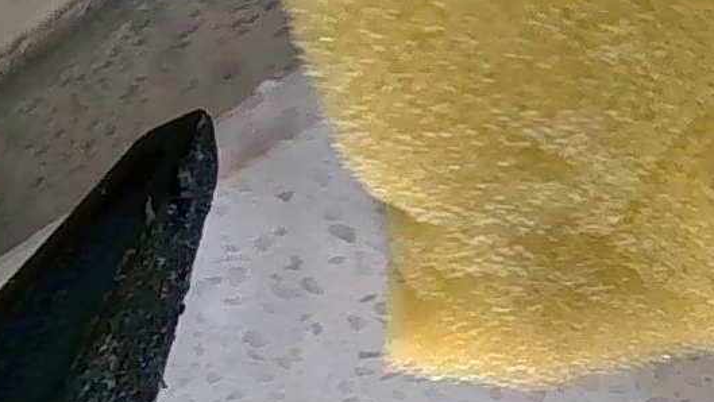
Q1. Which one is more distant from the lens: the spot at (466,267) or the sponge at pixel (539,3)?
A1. The spot at (466,267).

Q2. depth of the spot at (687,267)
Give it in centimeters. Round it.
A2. 12 cm.

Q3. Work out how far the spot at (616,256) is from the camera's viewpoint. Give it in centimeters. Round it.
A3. 12 cm.

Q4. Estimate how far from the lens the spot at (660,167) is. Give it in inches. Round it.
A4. 4 in.

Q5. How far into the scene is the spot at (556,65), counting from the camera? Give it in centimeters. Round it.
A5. 10 cm.

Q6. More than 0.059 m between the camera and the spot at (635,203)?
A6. Yes.

